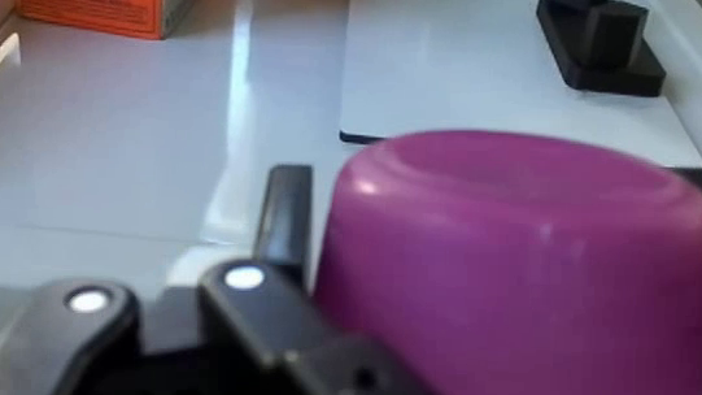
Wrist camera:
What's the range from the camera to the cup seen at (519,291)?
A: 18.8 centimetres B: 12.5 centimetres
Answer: B: 12.5 centimetres
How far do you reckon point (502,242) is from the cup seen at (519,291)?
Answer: 0.7 centimetres
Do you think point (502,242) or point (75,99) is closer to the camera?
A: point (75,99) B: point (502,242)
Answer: B: point (502,242)
